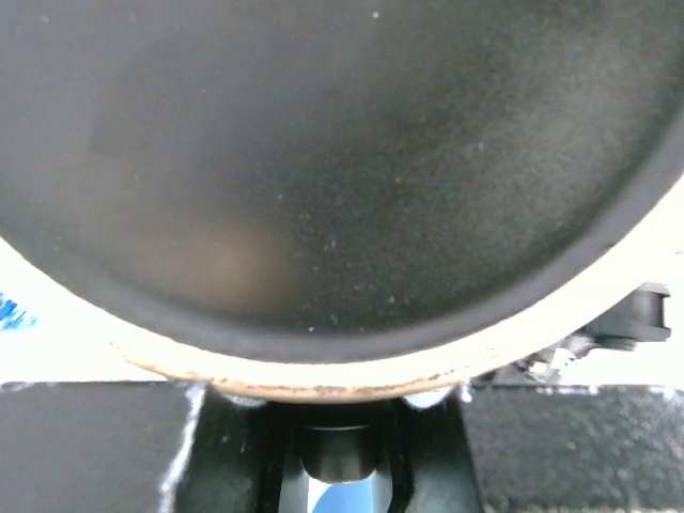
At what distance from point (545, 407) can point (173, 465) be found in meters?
0.028

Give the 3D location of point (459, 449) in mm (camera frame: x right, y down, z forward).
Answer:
(9, 14, 32)

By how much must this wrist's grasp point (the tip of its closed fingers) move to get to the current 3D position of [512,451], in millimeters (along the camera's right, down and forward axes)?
(14, -4, -119)

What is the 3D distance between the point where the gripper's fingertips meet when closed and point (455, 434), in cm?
11.8

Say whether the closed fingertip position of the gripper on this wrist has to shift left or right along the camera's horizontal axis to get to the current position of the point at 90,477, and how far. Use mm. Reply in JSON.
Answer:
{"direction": "left", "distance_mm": 17}

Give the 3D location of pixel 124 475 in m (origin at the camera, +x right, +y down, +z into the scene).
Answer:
(-0.016, 0.016, 0.030)

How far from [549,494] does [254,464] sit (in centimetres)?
2.3

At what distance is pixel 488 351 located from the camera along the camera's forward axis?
6.0 centimetres

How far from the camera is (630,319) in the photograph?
0.455 m

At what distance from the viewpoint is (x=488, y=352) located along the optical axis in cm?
6.0

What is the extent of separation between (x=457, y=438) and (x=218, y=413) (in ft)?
0.063

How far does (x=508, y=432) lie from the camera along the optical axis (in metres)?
0.031

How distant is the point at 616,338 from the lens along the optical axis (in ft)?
1.545

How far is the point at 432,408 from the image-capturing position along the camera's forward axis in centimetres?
3.2

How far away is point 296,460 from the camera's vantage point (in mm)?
56

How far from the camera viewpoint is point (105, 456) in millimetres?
31

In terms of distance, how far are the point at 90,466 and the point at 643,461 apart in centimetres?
4.1

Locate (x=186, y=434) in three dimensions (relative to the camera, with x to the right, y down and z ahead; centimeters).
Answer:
(-1.2, 1.3, 3.1)

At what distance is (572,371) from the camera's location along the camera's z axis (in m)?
0.571

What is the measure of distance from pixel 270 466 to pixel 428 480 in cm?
1.8
